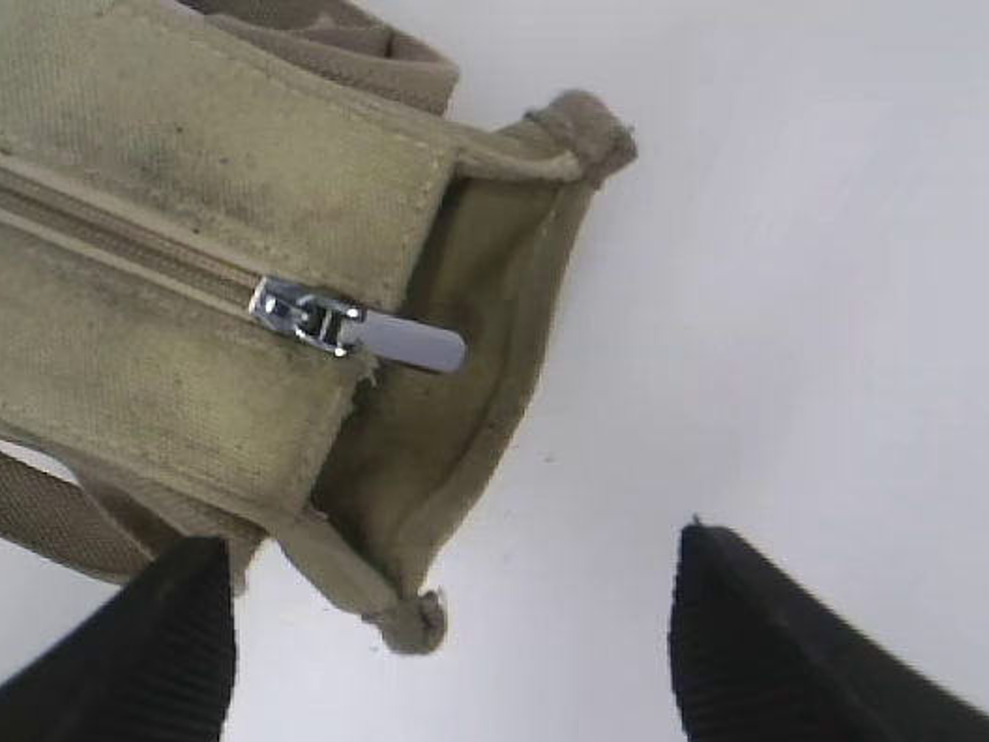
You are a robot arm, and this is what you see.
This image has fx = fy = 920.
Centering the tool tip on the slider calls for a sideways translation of three centimetres to the left.
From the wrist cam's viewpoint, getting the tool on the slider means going up.
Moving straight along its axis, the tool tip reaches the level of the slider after seven centimetres.
